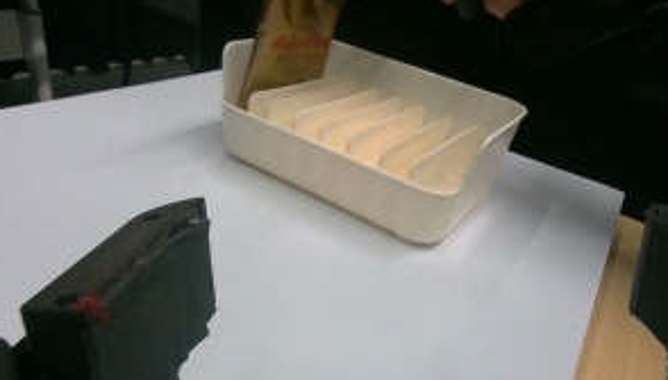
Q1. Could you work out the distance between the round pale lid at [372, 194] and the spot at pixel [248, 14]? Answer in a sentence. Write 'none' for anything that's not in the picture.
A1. none

Q2. Next, the distance between the spot at pixel [114, 217] and the spot at pixel [298, 344]. Tell me briefly.
A2. Close to 163 millimetres.

Q3. Point to a packet, then give the depth in millimetres. Write 'none' for anything that's not in the picture.
A3. [294, 28], 427 millimetres

